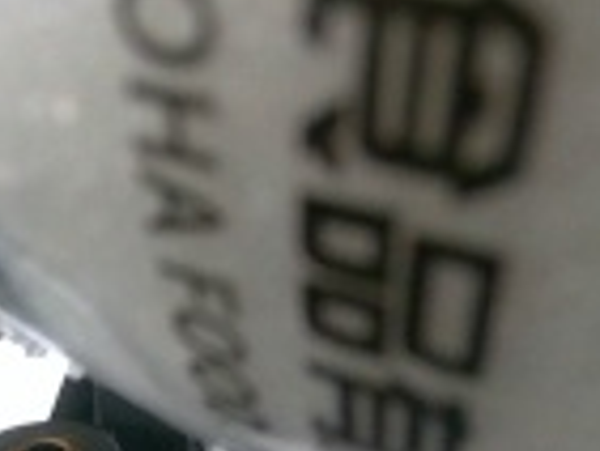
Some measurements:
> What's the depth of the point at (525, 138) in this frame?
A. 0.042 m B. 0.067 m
A
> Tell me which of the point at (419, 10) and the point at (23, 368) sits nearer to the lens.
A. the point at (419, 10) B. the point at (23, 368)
A
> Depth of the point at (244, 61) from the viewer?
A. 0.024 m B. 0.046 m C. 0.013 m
B
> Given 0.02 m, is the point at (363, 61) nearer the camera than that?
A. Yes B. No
B
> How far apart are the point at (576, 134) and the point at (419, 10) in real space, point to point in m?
0.009 m
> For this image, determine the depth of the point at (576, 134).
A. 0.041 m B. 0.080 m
A
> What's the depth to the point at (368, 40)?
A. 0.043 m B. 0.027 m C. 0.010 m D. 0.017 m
A
